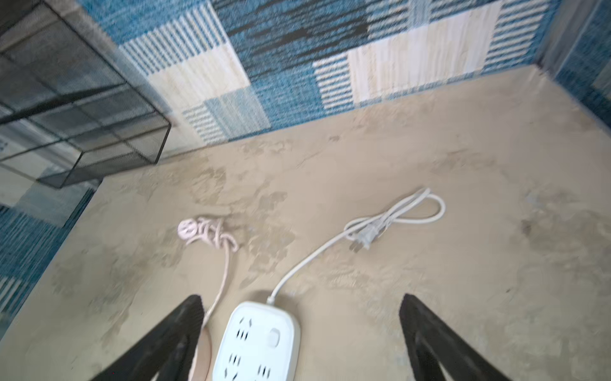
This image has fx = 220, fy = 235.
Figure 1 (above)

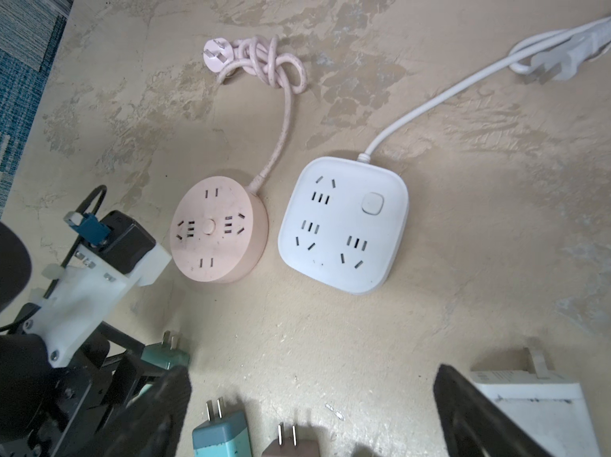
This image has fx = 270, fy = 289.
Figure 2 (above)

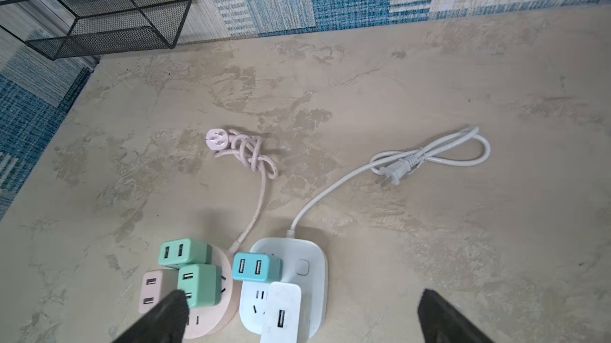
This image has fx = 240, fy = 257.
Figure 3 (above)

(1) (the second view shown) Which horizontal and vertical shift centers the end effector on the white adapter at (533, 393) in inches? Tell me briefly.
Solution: Translate 5.1 inches to the right and 2.4 inches down.
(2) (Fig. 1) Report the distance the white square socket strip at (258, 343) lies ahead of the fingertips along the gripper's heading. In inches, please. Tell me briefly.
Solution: The white square socket strip at (258, 343): 3.7 inches.
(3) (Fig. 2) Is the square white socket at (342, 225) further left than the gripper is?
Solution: no
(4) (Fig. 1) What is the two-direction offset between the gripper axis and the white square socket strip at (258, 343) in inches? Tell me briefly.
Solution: It needs 2.0 inches to the left and 7.5 inches down.
